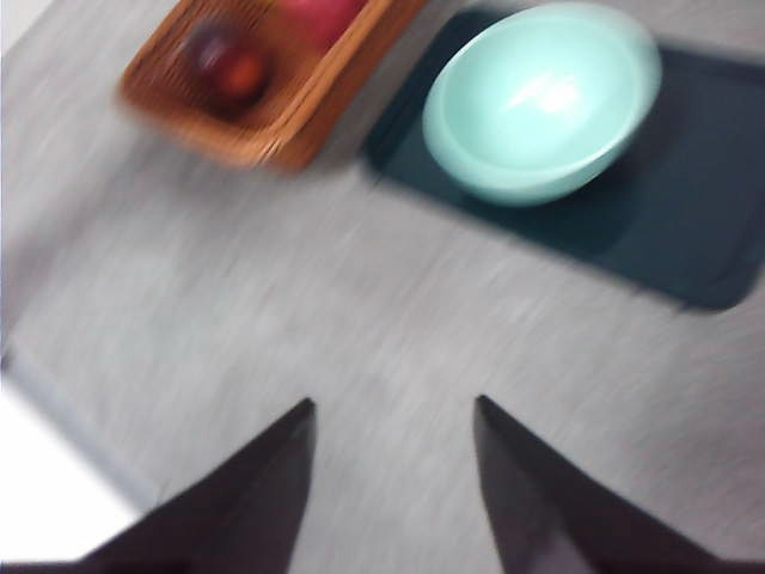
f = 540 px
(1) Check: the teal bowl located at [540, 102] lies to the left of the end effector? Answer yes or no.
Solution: no
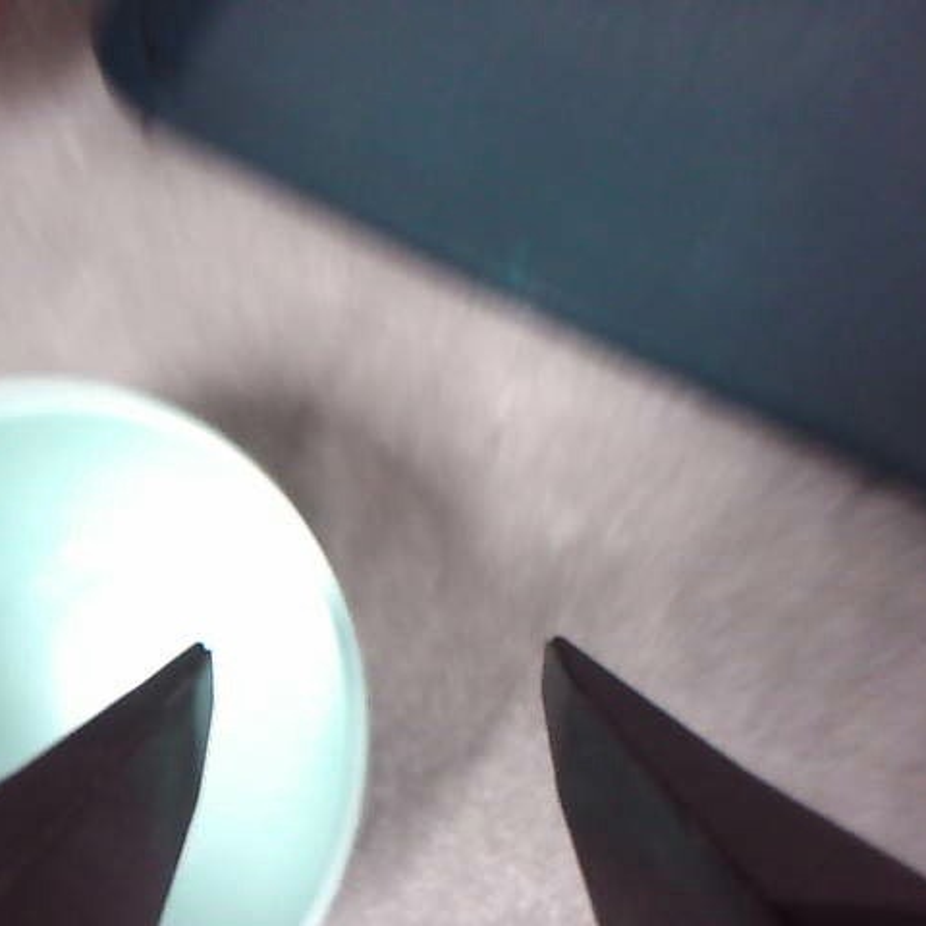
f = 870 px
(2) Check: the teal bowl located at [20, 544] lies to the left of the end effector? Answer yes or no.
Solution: yes
